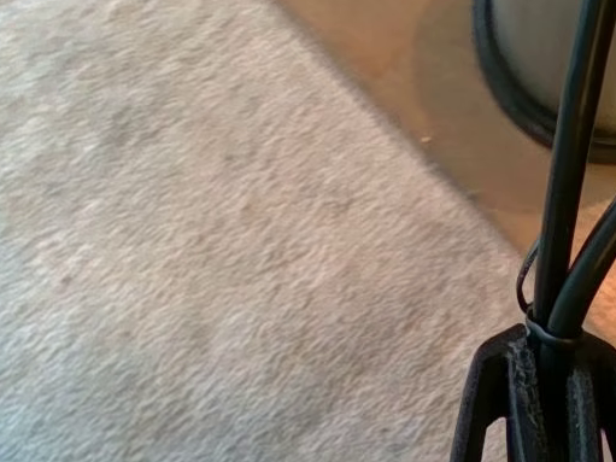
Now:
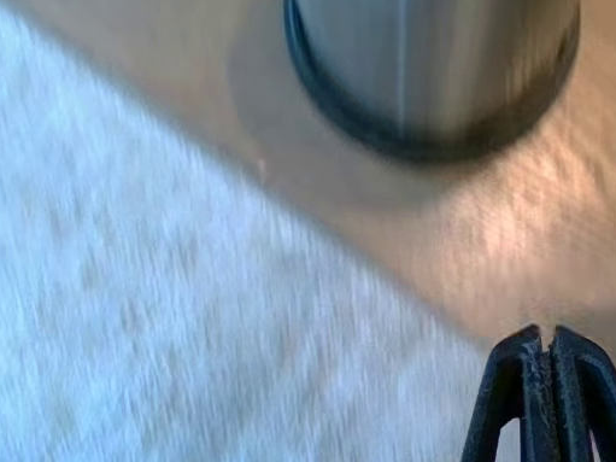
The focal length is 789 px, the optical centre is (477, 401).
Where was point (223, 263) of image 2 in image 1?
[373, 222]
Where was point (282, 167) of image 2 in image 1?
[446, 141]
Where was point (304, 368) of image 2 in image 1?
[429, 336]
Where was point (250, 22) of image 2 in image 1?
[442, 2]
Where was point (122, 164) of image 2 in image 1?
[300, 116]
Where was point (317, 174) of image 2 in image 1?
[478, 153]
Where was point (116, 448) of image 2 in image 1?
[241, 378]
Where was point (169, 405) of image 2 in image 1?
[297, 348]
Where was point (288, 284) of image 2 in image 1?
[430, 252]
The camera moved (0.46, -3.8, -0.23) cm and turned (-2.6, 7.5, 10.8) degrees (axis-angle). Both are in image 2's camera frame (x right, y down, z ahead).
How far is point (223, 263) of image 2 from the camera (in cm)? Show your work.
In image 1: (373, 222)
Lens distortion: small
Without the rotation = (373, 222) rotated by (2.6, -7.5, -10.8) degrees = (227, 212)
Disparity in y = 212 − 263 = -51 px
Pixels from centre = 212 − 401 = -189 px
Depth = (focal length × move down − pixels from centre × move ahead) / disparity = (789 × (-3.8) − (-189) × (-0.23)) / (-51) = (-2998.2 − 43.47) / (-51) = -3041.67 / (-51) = 59.6 cm
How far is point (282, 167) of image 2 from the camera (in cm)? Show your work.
In image 1: (446, 141)
Lens distortion: small
Without the rotation = (446, 141) rotated by (2.6, -7.5, -10.8) degrees = (287, 116)
Disparity in y = 116 − 167 = -51 px
Pixels from centre = 116 − 401 = -285 px
Depth = (focal length × move down − pixels from centre × move ahead) / disparity = (789 × (-3.8) − (-285) × (-0.23)) / (-51) = (-2998.2 − 65.55) / (-51) = -3063.75 / (-51) = 60.1 cm
